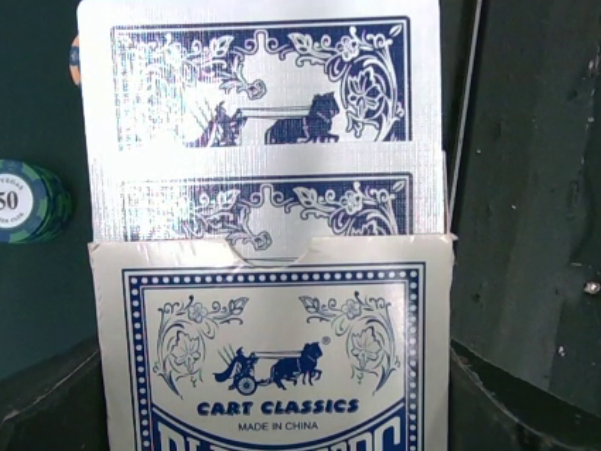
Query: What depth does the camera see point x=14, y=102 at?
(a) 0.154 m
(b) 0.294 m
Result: (b)
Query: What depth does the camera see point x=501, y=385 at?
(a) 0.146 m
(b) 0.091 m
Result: (b)
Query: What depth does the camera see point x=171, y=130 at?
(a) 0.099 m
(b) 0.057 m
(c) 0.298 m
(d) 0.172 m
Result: (a)
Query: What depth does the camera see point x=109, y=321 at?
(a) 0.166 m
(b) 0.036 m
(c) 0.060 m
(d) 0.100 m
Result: (d)
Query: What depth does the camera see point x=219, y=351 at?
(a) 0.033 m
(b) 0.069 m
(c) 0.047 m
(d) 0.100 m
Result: (d)
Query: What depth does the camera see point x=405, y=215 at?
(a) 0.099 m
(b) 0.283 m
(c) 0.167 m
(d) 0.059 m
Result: (a)
